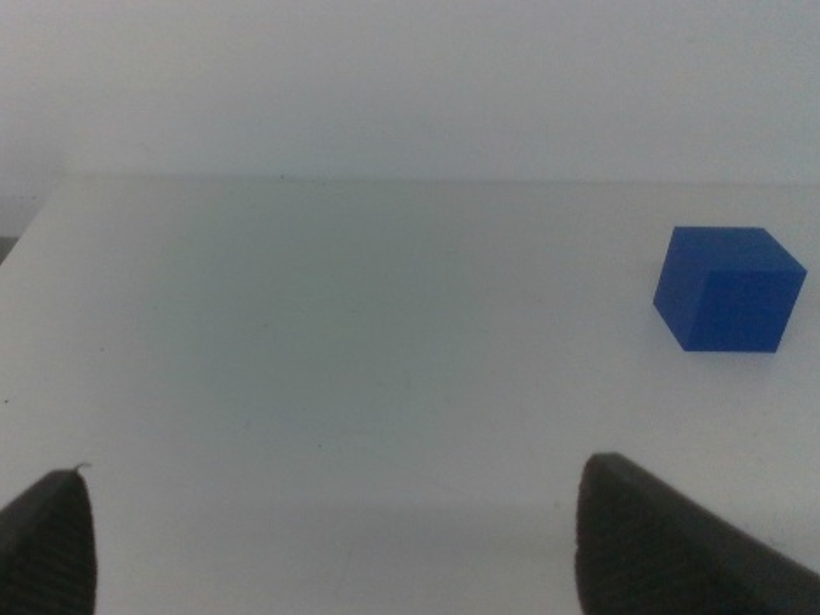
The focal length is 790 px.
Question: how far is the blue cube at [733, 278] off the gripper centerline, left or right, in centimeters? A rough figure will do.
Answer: 21 cm to the right

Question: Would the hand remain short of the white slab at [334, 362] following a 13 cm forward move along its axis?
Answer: yes

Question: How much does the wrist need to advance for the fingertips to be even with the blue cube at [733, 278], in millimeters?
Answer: 281 mm

